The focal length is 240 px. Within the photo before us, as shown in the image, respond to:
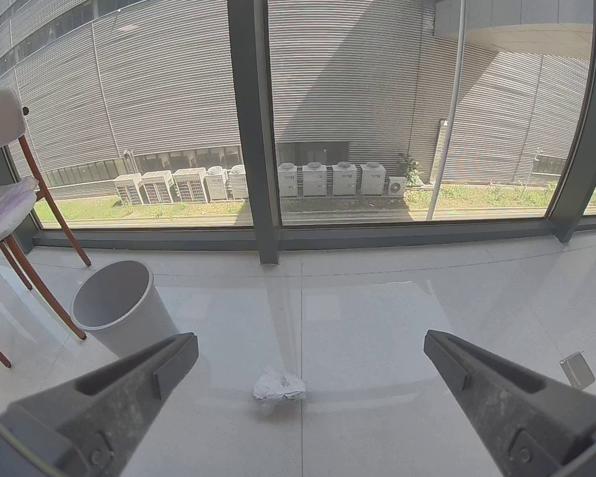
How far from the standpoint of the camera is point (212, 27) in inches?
21.54

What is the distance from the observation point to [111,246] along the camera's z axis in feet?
3.10

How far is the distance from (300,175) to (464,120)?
62.1 cm

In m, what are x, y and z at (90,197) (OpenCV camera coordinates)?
(-0.963, -0.168, 0.919)

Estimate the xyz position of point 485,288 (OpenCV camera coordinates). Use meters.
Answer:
(0.638, 0.183, 0.690)

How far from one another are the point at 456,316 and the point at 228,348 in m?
0.66

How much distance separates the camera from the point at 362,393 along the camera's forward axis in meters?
0.50

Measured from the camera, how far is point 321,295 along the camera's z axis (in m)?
0.75

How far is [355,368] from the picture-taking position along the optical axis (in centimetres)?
55.5

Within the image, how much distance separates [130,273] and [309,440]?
1.950 ft

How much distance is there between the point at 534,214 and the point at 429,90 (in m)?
0.87

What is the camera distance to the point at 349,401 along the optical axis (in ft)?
1.62

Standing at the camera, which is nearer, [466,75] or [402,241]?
[466,75]

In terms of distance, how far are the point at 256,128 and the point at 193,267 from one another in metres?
0.57

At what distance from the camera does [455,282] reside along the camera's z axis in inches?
28.82

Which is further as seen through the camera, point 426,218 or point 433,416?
point 426,218

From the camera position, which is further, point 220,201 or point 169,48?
point 220,201

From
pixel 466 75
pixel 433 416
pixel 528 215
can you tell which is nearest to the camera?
pixel 433 416

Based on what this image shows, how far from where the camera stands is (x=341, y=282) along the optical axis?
78.6cm

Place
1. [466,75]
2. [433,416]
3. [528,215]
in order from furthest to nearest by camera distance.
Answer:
[528,215] → [466,75] → [433,416]

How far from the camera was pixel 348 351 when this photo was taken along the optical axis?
0.59 meters

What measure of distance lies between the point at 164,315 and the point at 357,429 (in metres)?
0.51

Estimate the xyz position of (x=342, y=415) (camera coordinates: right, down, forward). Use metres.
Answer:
(0.092, 0.392, 0.469)
